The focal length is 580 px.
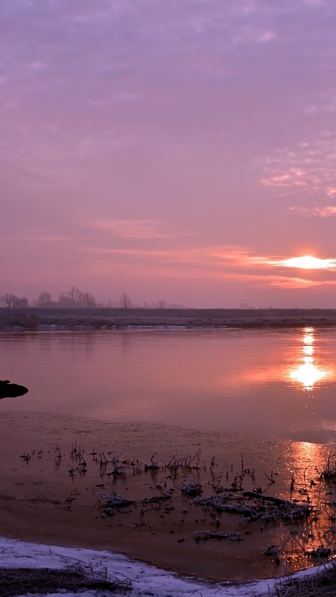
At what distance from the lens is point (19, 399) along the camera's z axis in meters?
18.4

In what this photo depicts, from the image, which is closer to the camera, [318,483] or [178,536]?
[178,536]

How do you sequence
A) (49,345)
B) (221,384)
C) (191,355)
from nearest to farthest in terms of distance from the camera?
(221,384) < (191,355) < (49,345)

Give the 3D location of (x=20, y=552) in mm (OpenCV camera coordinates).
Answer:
(-1594, 2743, 6125)

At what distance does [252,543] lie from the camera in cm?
736

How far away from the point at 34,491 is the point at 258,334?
51432 millimetres

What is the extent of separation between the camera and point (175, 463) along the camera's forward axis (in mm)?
10619

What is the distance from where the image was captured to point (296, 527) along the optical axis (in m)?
7.88

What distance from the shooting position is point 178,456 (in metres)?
11.3

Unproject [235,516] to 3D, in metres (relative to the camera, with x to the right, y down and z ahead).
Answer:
(0.98, 3.18, 8.33)

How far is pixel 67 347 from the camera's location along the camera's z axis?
41.1 meters

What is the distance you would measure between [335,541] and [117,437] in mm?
6494

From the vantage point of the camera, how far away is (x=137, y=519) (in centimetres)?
816

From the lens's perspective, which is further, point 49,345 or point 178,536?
point 49,345

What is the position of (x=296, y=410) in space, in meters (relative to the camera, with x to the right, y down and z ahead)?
(3.65, 3.19, 16.30)

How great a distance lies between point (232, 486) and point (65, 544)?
3.35m

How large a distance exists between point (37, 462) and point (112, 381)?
11524 mm

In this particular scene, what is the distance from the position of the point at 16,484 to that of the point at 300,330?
63.9m

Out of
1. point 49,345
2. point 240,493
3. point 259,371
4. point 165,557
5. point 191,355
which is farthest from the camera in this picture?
point 49,345

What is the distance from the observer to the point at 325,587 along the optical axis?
15.0 feet

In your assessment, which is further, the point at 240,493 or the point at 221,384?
the point at 221,384

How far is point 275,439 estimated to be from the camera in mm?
12787

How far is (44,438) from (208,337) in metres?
41.6
